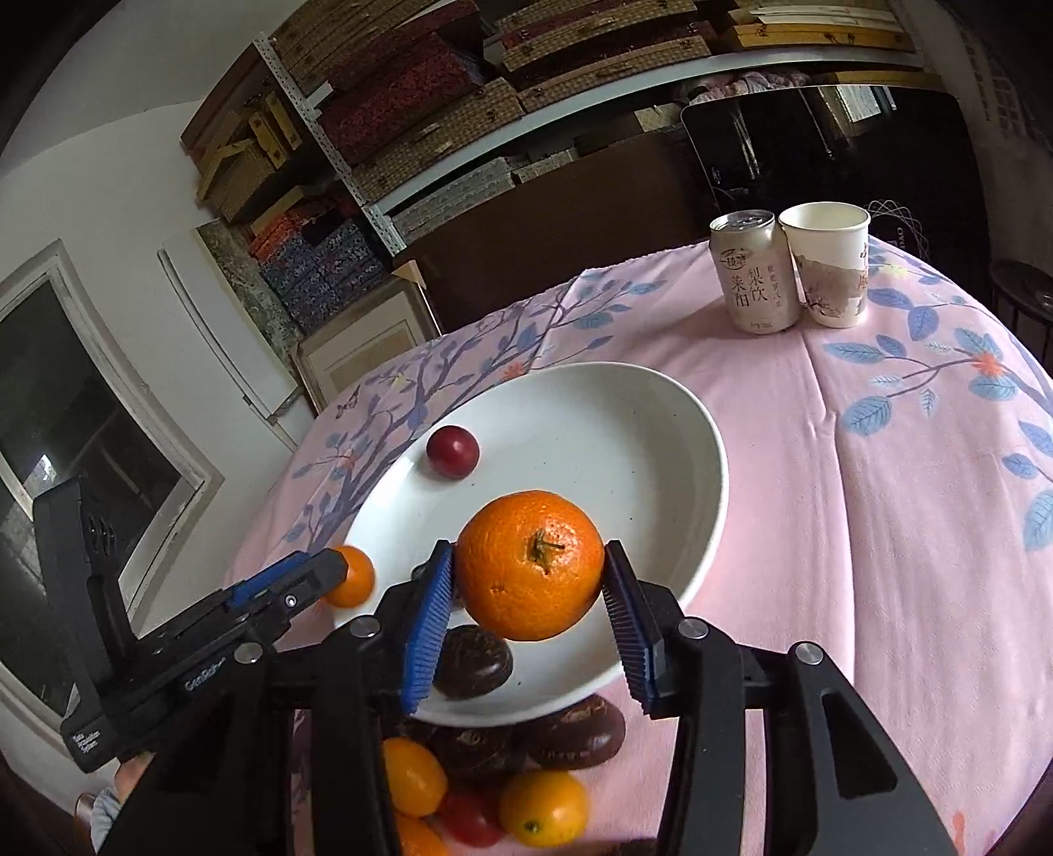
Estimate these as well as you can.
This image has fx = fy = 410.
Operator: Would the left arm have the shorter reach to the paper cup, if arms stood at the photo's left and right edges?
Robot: no
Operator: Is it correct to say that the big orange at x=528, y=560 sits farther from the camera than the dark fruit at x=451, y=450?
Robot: no
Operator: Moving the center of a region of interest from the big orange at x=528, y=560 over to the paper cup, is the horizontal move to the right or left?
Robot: right
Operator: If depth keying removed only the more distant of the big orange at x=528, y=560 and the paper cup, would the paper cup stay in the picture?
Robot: no
